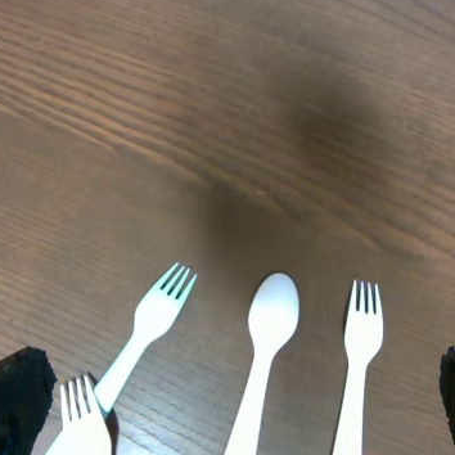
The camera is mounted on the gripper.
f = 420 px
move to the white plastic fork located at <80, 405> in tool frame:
left 0.104 m, down 0.150 m and forward 0.117 m
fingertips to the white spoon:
0.192 m
